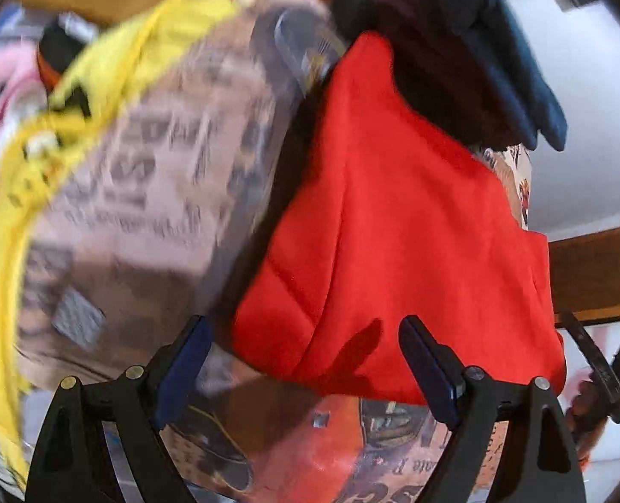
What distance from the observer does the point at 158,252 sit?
0.125 metres

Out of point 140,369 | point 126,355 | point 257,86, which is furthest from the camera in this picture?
point 257,86

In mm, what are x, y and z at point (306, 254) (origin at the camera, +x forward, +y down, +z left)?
(116, 1, 2)

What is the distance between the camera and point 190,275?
0.131 metres

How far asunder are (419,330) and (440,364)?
22 millimetres

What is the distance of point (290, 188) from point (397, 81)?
19.2 centimetres

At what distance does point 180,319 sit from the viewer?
128 millimetres

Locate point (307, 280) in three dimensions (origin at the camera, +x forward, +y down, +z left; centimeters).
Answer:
(11.5, 1.3, 0.1)

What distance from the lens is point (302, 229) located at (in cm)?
11.9

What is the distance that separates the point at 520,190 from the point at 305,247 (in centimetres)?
76.9

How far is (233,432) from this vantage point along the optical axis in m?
0.125

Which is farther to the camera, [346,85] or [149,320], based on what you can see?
[346,85]

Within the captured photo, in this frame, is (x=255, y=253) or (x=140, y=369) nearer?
(x=140, y=369)

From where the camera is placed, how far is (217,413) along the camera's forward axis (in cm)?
12.4

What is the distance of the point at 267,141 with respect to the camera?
144 mm

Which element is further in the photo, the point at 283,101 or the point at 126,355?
the point at 283,101

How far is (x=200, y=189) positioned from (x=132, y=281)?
0.064 meters

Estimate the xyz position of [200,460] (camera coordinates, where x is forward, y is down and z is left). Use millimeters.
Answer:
(113, 129, 66)

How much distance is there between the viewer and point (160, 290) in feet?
0.408

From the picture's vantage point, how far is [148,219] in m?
0.123

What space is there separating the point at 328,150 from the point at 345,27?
172mm

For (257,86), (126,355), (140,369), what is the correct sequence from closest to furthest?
(140,369)
(126,355)
(257,86)

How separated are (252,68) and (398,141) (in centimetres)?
10.9
